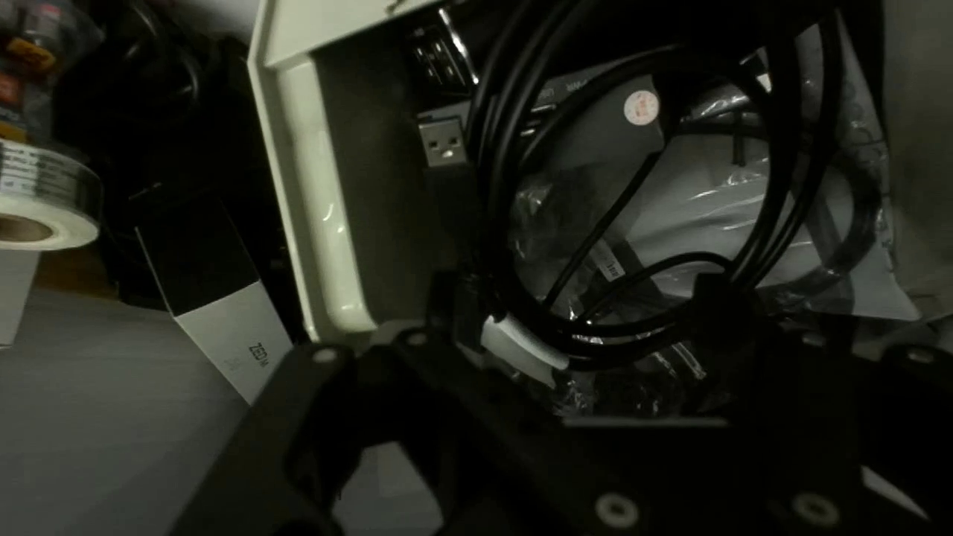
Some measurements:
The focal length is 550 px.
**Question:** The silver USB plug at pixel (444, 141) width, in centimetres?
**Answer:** 1.3 centimetres

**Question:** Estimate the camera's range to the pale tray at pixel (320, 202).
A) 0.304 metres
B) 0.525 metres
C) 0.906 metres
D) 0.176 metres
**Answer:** D)

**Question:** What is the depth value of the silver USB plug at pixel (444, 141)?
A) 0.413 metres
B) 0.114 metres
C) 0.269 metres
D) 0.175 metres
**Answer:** D)

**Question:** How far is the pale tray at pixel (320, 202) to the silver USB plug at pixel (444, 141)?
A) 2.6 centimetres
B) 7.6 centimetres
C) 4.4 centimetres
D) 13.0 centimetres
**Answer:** C)

